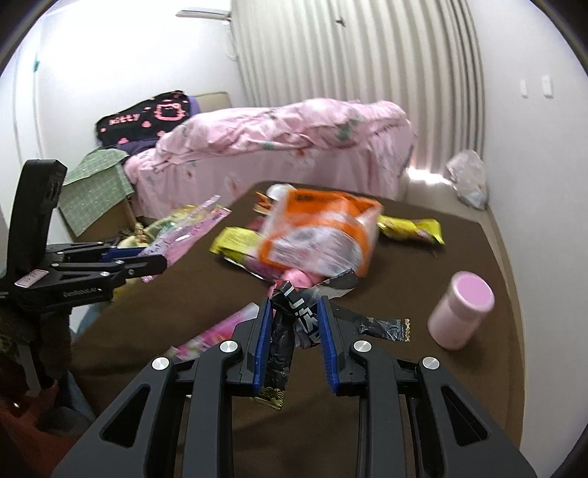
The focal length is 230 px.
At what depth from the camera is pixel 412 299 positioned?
242mm

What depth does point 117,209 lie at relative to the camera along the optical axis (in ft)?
4.999

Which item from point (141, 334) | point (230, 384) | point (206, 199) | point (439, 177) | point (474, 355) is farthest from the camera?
point (439, 177)

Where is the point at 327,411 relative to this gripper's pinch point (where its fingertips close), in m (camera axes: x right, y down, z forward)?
(0.026, 0.100, 0.022)

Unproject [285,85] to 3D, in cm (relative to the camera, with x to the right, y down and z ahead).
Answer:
(-10.5, -185.7, 214.6)

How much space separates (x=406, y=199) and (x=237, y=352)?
69.21 inches

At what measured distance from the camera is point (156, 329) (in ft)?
0.720

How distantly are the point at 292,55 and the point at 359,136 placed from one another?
2298 mm

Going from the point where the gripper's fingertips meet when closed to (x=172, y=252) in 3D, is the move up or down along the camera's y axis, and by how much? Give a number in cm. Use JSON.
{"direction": "up", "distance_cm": 3.1}

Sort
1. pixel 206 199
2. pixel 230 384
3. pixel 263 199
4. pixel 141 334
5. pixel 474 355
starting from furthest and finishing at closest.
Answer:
pixel 206 199 > pixel 263 199 > pixel 141 334 > pixel 474 355 > pixel 230 384

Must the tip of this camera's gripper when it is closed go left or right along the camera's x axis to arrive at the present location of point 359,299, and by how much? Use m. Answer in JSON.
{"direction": "right", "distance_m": 0.074}

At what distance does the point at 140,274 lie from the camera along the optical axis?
15.9 centimetres

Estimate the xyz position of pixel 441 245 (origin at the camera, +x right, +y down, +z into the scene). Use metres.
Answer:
(0.245, -0.002, 0.324)

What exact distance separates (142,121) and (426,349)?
232.5 cm

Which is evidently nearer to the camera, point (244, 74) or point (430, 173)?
point (430, 173)

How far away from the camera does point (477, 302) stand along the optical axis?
5.91 inches

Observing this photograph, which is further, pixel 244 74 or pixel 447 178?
pixel 244 74

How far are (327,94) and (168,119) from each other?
5.376ft

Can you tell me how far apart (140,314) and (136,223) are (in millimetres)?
1731

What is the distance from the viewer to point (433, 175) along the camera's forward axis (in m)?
1.876

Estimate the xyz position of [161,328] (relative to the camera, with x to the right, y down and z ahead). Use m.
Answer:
(-0.156, 0.095, 0.221)

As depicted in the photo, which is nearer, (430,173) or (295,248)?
(295,248)

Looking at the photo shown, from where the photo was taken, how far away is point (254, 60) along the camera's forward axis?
2081mm

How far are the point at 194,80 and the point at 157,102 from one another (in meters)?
0.599

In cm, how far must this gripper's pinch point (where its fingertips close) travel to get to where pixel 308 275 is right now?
12.7

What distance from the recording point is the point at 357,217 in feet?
0.920

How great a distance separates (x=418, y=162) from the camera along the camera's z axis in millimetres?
1906
